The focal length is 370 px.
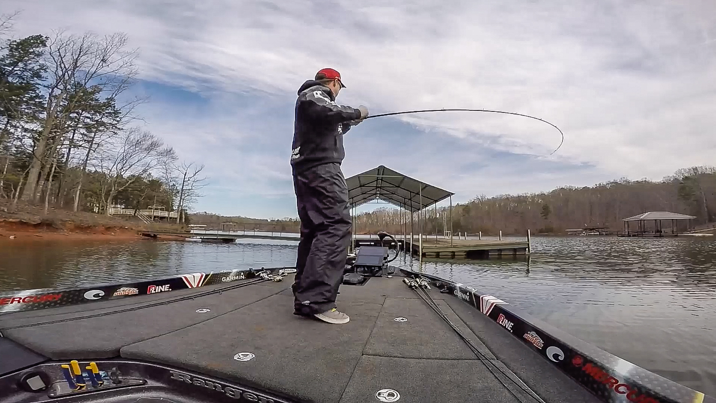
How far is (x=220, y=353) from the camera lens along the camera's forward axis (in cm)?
152

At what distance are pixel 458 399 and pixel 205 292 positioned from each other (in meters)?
2.50

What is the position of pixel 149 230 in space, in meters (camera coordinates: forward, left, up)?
(31.05, 17.39, -2.40)

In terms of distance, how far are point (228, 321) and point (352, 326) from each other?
701 mm

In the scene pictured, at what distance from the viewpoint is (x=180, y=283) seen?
3252mm

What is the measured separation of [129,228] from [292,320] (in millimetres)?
32273

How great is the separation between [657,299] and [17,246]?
75.7 ft

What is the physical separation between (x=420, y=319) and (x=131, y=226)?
33.7m

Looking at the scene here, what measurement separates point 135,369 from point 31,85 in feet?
102

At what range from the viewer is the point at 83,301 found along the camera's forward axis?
2.53 meters

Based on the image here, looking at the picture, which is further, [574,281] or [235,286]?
[574,281]

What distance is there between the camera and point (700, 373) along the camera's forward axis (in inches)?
133

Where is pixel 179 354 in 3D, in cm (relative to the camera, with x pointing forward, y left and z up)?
(147, 71, -61)

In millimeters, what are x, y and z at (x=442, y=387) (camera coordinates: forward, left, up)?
(1278, -289, -641)

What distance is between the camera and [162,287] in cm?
310

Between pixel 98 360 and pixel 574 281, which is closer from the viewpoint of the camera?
pixel 98 360

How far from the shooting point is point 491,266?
15.1 metres

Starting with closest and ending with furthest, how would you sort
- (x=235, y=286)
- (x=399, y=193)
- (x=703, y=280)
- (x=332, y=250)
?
(x=332, y=250) → (x=235, y=286) → (x=703, y=280) → (x=399, y=193)

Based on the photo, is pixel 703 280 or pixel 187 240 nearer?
pixel 703 280

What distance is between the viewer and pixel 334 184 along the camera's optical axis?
94.9 inches

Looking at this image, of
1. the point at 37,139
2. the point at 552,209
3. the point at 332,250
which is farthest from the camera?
the point at 552,209

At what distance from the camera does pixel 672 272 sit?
11.6 metres

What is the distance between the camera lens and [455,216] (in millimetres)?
55844
